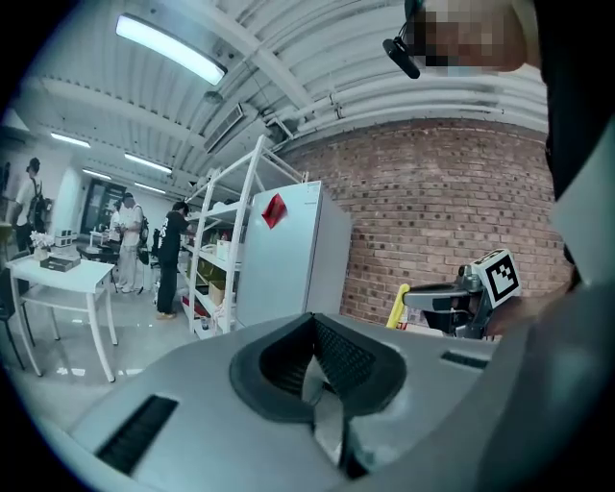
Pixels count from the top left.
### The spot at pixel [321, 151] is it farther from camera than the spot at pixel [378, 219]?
Yes.

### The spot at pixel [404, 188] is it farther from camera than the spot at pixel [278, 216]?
Yes.

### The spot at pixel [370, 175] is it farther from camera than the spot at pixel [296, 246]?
Yes.

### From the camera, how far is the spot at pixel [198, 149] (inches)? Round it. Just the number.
85

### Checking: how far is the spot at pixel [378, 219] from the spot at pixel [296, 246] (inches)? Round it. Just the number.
29

